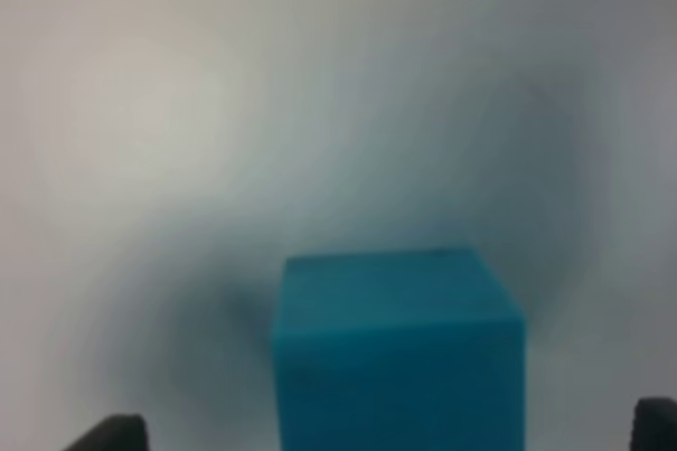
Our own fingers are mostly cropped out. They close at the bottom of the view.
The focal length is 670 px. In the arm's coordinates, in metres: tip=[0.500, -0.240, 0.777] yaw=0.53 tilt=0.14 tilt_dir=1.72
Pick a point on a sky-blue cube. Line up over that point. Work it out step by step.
Sky-blue cube: pixel (398, 392)
Where the gripper would land: (381, 445)
Gap right in the picture ~ 0.001 m
Gap up in the picture ~ 0.016 m
Picture right, in the arm's axes = (cos(yaw), sin(yaw)) = (cos(0.53), sin(0.53)) = (0.863, 0.506)
Picture up, in the arm's axes = (-sin(yaw), cos(yaw)) = (-0.506, 0.863)
Move = gap right * picture right + gap up * picture up = 0.001 * (0.863, 0.506) + 0.016 * (-0.506, 0.863) = (-0.007, 0.014) m
Target = tip + move = (0.500, -0.240) + (-0.007, 0.014) = (0.493, -0.226) m
Distance to move = sqrt((-0.007)**2 + 0.014**2) = 0.016 m
Already lined up (within 0.02 m)? 0.016 < 0.02, so yes
